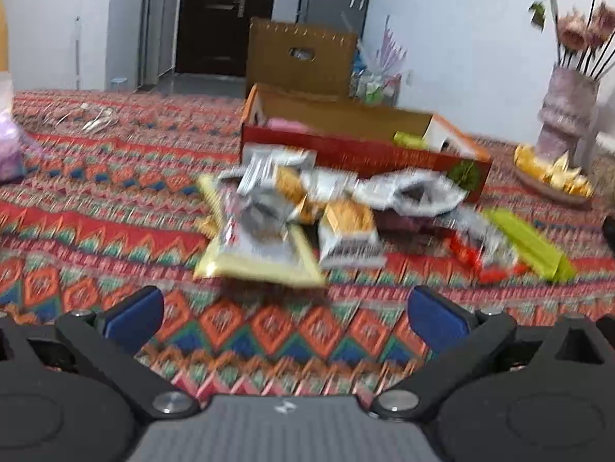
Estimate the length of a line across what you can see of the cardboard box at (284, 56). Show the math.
Physical size ≈ 37.2 cm
Edge pixels: (248, 53), (352, 63)
Size in pixels = √((352 − 248)² + (63 − 53)²) = 104 px
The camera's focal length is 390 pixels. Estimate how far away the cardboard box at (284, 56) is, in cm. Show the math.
Depth = focal length × physical size ÷ size in pixels = 390 × 37.2 ÷ 104 = 139.5 cm
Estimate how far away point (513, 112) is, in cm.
108.4
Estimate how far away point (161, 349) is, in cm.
22.0
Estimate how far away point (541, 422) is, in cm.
4.4
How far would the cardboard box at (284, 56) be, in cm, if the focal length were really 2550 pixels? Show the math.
Depth = focal length × physical size ÷ size in pixels = 2550 × 37.2 ÷ 104 = 912.1 cm
